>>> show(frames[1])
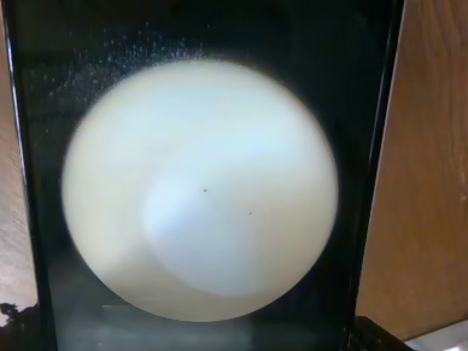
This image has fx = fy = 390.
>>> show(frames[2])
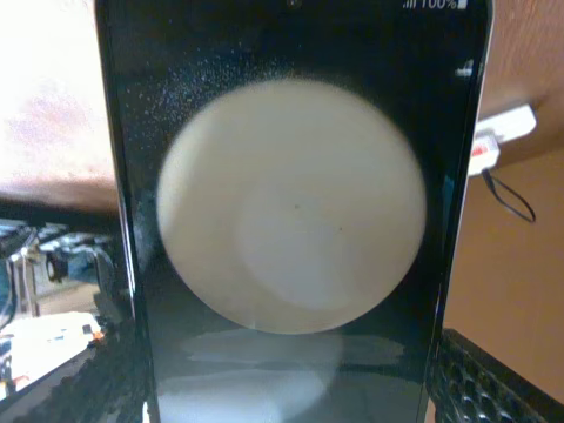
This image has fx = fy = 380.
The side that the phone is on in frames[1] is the right.
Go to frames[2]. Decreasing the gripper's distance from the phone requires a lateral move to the right.
